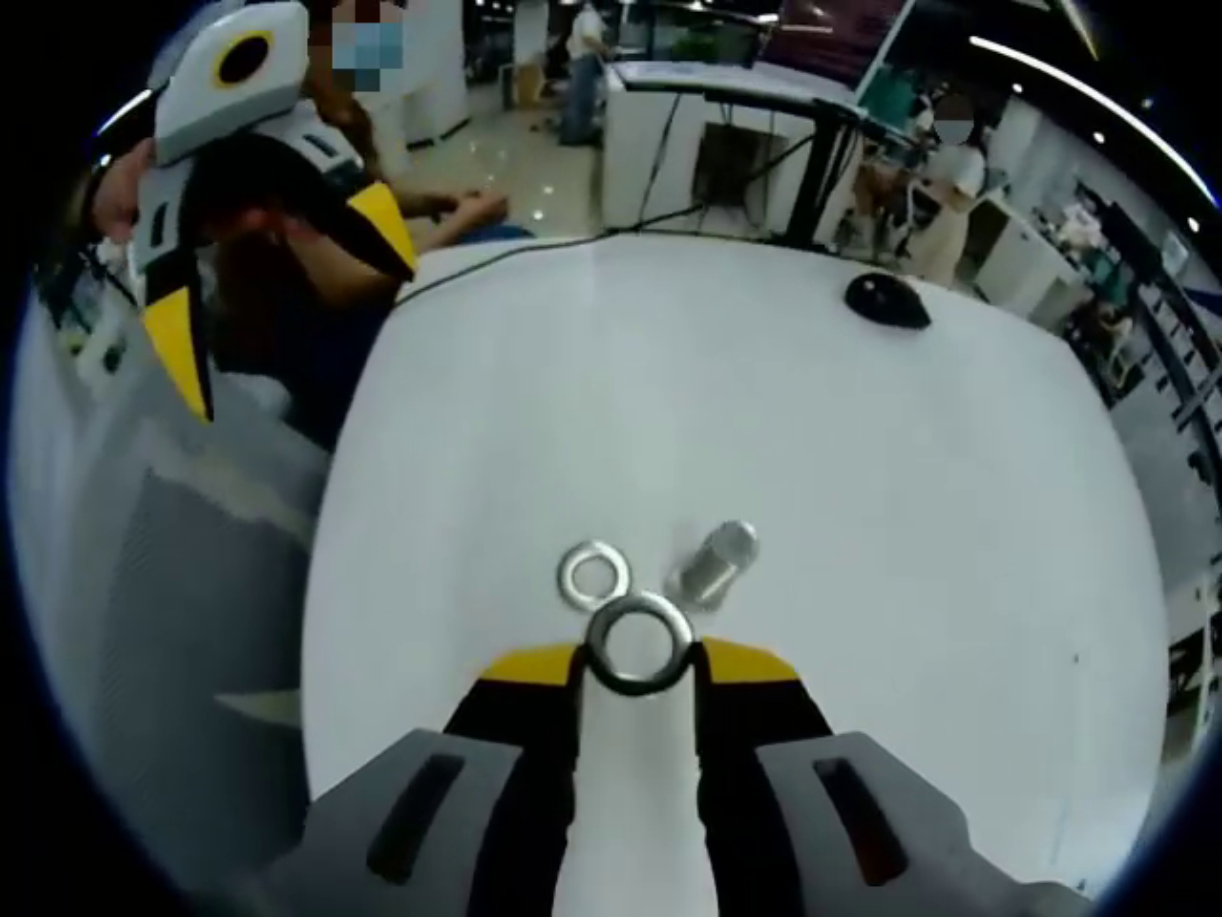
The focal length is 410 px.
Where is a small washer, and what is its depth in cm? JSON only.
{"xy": [592, 549], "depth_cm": 20.4}
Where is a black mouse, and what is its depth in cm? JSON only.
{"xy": [881, 297], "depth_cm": 30.6}
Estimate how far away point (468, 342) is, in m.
0.274
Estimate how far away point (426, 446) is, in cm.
22.9
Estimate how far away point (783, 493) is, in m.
0.225
